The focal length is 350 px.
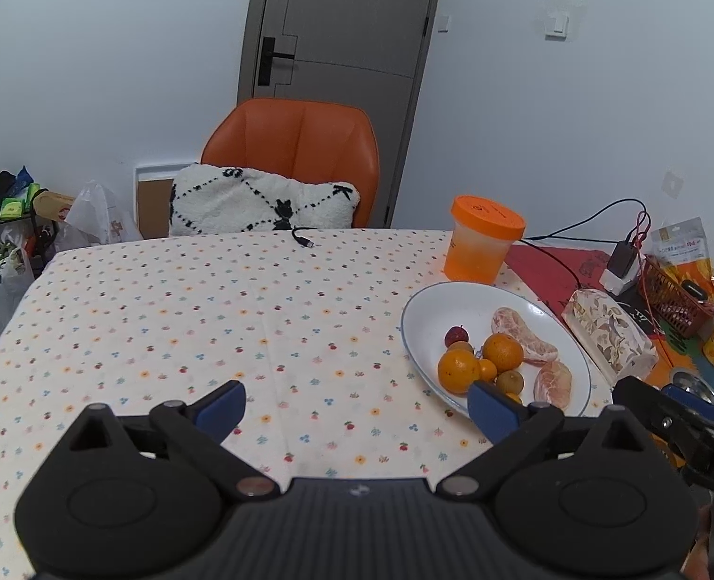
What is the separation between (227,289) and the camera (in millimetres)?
371

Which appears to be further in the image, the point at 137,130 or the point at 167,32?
the point at 137,130

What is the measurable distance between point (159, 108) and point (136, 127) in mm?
135

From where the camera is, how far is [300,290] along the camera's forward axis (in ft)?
1.282

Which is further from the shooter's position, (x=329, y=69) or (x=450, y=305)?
(x=329, y=69)

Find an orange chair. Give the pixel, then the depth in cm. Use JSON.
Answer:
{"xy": [292, 142], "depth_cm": 85.7}

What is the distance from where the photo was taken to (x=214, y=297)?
1.168 feet

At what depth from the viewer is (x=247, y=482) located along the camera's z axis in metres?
0.060

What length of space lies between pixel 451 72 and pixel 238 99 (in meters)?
0.940

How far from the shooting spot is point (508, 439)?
0.244ft

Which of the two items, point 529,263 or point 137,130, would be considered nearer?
point 529,263

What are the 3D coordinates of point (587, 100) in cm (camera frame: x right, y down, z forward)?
(65.3, -54.7, 72.7)

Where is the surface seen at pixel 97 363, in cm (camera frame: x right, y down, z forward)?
(-23.7, 6.5, 25.0)

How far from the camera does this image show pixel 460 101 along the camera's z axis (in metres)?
1.269

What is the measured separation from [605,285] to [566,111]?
1.975 ft

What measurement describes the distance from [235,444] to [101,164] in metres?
1.637

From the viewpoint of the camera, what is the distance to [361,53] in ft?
4.431

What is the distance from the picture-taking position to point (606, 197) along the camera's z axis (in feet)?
2.441
